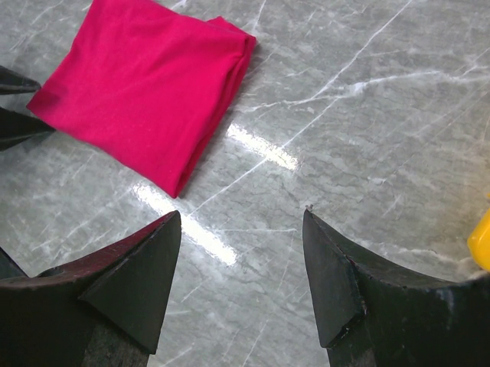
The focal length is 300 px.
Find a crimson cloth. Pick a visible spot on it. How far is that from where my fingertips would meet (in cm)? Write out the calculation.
Where the fingertips would meet: at (239, 219), depth ≈ 14.9 cm
Crimson cloth: at (143, 87), depth ≈ 37.8 cm
Ahead = object depth - fingertip depth = 37.8 - 14.9 = 22.9 cm
Right of the fingertips ≈ -13.0 cm
Down from the fingertips ≈ -13.7 cm
Distance = sqrt(ahead^2 + right^2 + down^2) = sqrt(22.9^2 + (-13.0)^2 + (-13.7)^2) = 29.7 cm
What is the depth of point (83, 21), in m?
0.455
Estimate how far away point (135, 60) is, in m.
0.389
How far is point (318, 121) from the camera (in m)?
0.335
